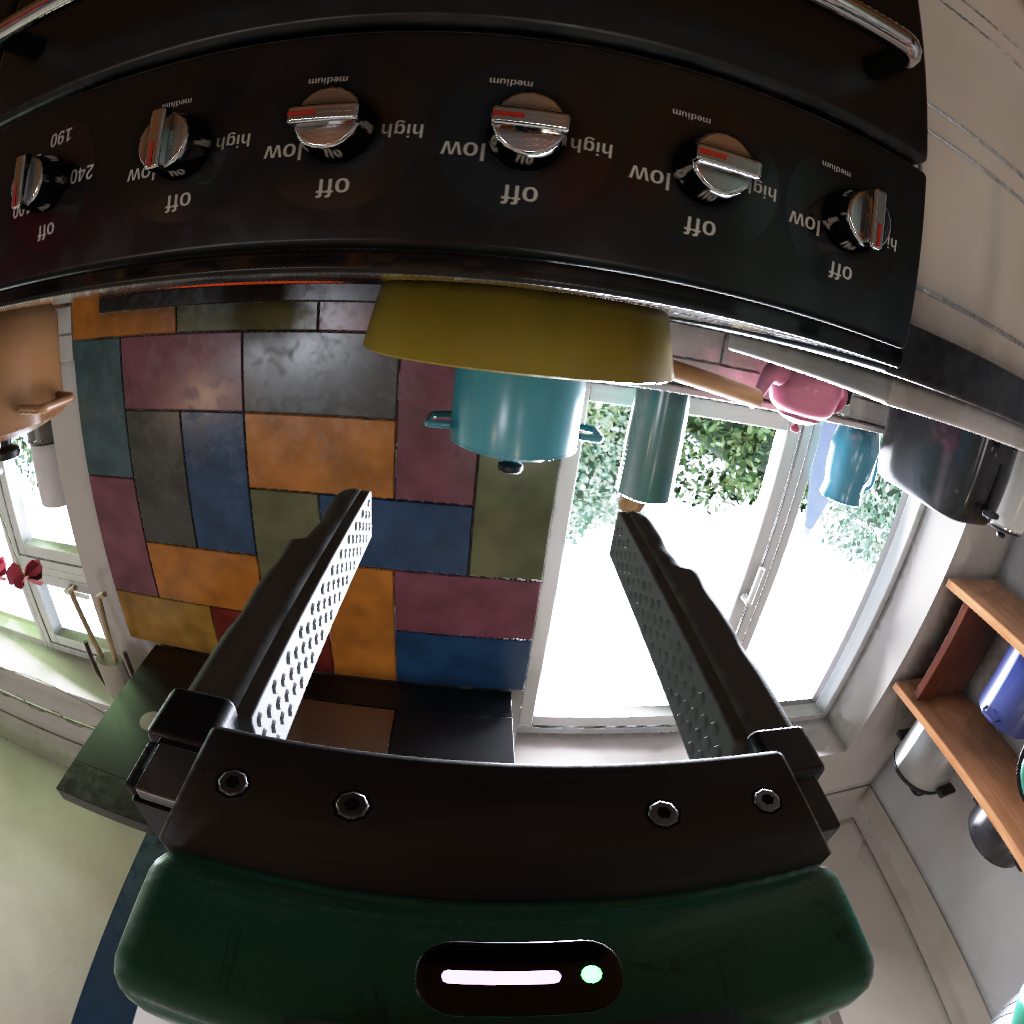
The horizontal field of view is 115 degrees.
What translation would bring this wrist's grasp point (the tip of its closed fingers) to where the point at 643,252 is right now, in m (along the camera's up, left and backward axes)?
(0.125, -0.068, -0.044)

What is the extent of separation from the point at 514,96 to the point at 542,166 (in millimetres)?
36

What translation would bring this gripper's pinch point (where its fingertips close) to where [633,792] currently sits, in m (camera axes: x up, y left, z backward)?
(-0.031, -0.021, 0.112)

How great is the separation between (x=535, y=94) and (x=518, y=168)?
36 millimetres

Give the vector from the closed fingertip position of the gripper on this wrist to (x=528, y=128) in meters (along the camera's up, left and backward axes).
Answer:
(0.159, -0.013, 0.001)

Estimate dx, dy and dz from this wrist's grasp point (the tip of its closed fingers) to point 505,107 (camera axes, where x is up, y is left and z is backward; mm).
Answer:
(166, -4, 8)

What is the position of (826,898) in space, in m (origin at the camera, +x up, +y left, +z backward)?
(-0.044, -0.036, -0.039)

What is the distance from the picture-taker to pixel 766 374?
68.4 centimetres

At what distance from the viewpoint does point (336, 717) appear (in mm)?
954

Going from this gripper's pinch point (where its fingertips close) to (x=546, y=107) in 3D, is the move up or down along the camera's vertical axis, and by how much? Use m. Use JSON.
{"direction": "up", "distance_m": 0.172}

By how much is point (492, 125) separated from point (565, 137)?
32 mm

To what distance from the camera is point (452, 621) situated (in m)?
1.014

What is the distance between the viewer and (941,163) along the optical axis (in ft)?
0.701

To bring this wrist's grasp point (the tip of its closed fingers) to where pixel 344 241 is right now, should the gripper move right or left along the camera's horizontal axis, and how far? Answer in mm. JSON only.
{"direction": "left", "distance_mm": 72}

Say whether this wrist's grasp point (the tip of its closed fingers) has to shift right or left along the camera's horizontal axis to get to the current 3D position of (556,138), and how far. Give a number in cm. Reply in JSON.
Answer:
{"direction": "right", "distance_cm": 2.5}

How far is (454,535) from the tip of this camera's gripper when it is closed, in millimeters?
774

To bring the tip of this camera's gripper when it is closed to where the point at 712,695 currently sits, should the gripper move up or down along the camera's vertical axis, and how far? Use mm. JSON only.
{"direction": "down", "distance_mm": 31}

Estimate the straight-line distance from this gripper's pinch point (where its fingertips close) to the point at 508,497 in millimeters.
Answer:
740

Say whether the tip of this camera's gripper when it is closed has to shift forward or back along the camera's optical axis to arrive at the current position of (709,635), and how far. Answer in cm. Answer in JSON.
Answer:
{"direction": "back", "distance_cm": 6.3}

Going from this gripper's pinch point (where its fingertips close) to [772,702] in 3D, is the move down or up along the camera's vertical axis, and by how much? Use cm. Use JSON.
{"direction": "down", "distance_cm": 3.3}
